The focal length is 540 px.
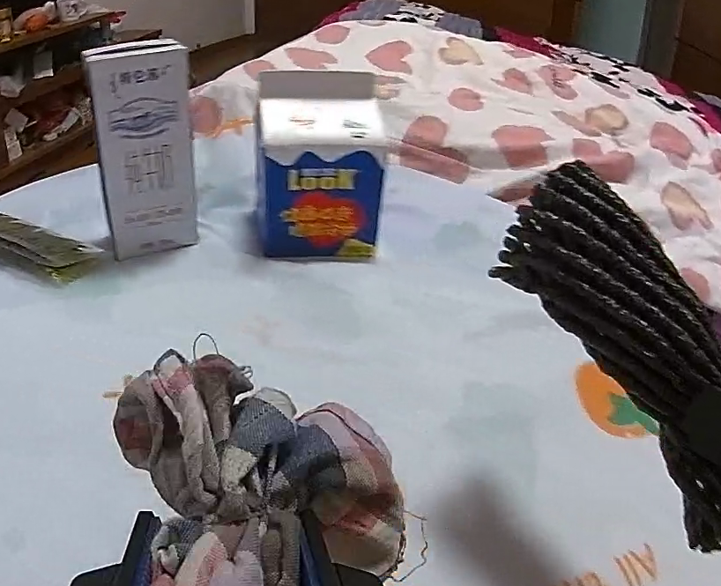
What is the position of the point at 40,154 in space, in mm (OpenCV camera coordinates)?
(-1114, -556, 1698)

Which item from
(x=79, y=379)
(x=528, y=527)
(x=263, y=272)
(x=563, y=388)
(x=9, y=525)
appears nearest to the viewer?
(x=9, y=525)

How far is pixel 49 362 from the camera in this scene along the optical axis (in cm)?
23.0

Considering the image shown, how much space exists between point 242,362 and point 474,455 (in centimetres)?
11.5

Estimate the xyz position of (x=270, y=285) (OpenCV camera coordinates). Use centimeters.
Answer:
(-5.0, -0.5, 30.3)

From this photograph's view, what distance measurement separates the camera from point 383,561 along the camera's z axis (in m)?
0.121

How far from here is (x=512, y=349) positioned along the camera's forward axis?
285 mm

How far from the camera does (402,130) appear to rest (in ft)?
2.730

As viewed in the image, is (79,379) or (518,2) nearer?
(79,379)

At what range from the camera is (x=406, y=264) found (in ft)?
1.120

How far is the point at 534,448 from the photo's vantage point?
0.234 metres

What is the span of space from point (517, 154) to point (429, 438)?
2.191 ft

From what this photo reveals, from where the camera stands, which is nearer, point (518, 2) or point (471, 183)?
point (471, 183)

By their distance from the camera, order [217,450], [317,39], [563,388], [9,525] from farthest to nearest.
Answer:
[317,39]
[563,388]
[9,525]
[217,450]

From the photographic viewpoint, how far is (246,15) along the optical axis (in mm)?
3826

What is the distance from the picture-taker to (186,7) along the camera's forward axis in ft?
10.011

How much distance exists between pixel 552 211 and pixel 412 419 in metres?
0.119

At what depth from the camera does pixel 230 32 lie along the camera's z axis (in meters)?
3.674

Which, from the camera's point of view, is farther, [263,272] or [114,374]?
[263,272]

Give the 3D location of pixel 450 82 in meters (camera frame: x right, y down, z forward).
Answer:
(0.198, -0.424, 1.034)

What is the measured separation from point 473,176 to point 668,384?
698mm

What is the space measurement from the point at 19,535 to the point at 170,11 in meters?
3.435

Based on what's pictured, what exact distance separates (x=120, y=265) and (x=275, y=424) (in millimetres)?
230
